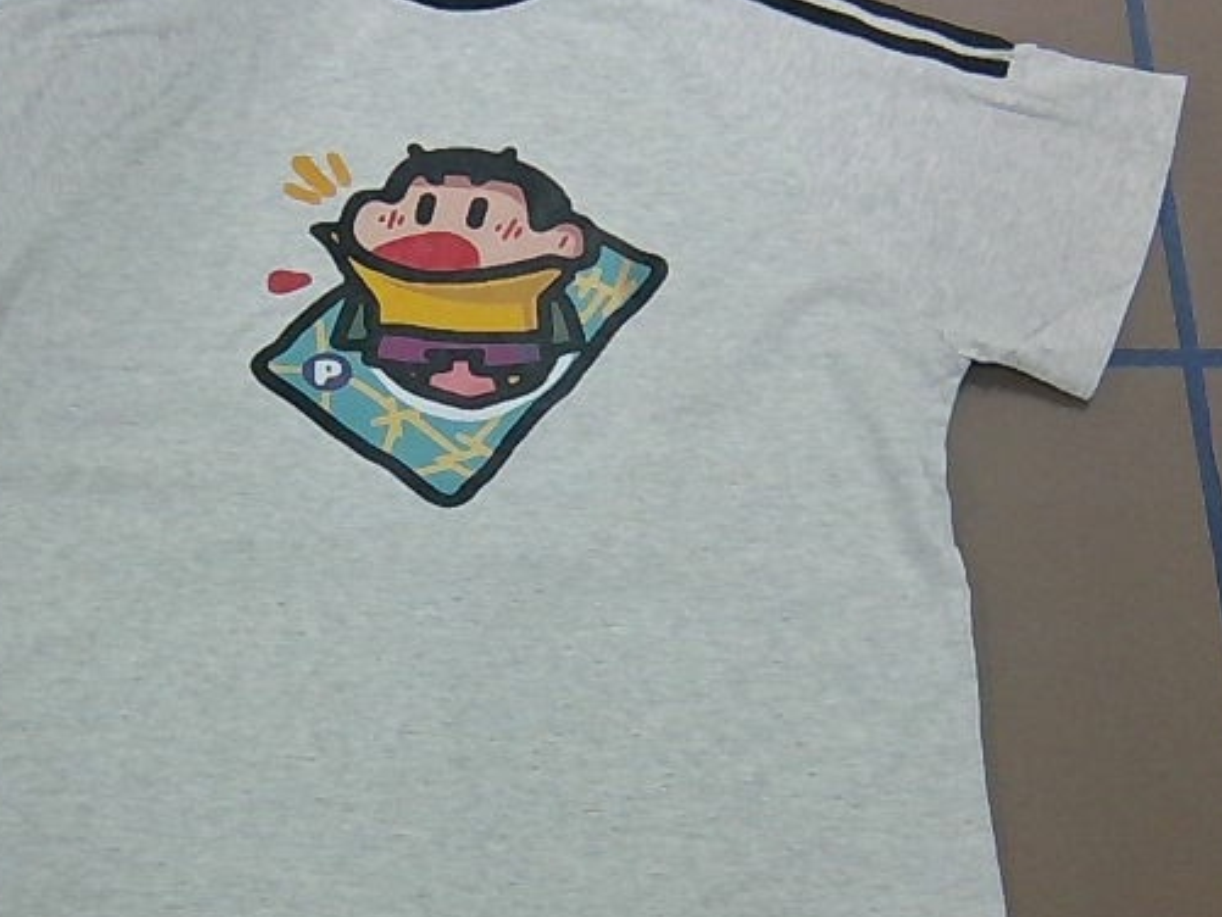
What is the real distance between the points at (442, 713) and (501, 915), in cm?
10.1
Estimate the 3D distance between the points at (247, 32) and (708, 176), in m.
0.274
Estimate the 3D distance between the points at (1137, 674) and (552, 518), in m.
0.299
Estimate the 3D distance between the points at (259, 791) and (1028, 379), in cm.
45.0
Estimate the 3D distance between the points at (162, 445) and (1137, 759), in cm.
50.8
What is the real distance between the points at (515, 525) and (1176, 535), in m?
0.335
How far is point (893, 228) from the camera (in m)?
0.924
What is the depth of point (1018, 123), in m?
0.949
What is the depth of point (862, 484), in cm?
87.3
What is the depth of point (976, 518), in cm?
86.7
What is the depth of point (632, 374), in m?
0.895
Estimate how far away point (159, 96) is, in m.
0.949
